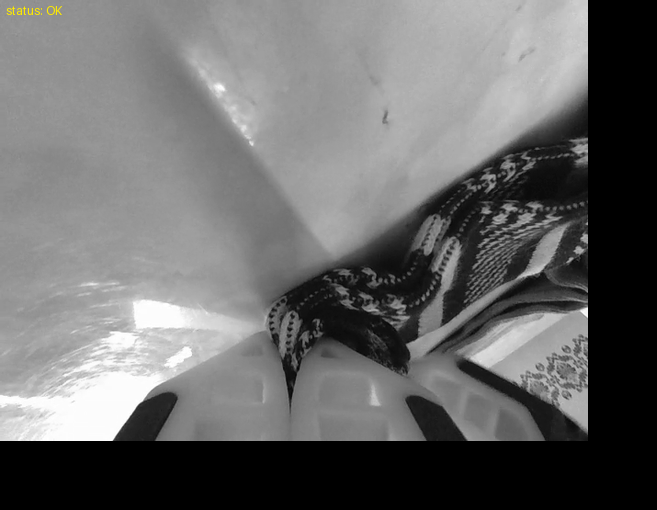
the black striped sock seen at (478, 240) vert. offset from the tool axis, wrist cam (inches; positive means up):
+1
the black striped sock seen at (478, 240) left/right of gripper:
right
